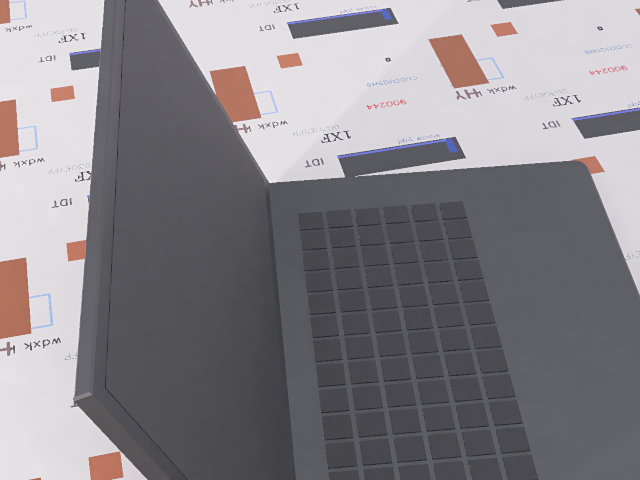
[request] Which one's further back, the point at (618,27) or the laptop near (339,303)? Tell me briefly.
[reply] The point at (618,27) lies farther out.
[request] Estimate depth: the point at (274,177). Tell me briefly.
[reply] Roughly 83.2 cm.
[request] quick check: the point at (159,424) or the point at (25,463) closer to cam? Tell me briefly.
[reply] It's the point at (159,424).
[request] Check whether the distance from the camera to the point at (245,218) exceeds 54 cm.
[reply] yes
[request] How far away from the viewer does the point at (326,419) sit? Tell me briefly.
[reply] Close to 65.9 cm.
[request] How far from the camera would you say the point at (629,273) is? Tell me briefly.
[reply] About 74.0 cm.
